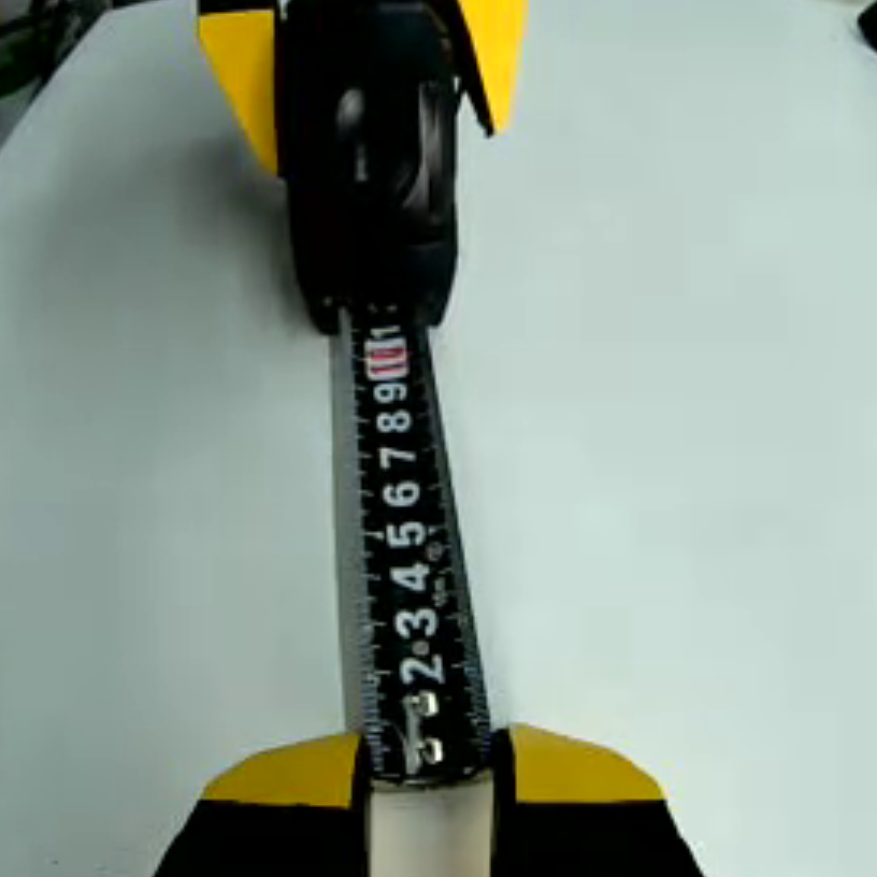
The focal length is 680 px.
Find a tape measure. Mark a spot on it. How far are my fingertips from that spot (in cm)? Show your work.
Where the fingertips would meet: at (454, 707), depth: about 12.5 cm
Tape measure: at (401, 540), depth: about 14.2 cm
Ahead = object depth - fingertip depth = 14.2 - 12.5 = 1.7 cm
Right of the fingertips: about -1.1 cm
Down from the fingertips: about -3.1 cm
Straight-line distance = sqrt(ahead^2 + right^2 + down^2) = sqrt(1.7^2 + (-1.1)^2 + (-3.1)^2) = 3.7 cm
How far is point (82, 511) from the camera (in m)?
0.162
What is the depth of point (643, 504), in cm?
16.2
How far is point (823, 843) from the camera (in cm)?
10.7
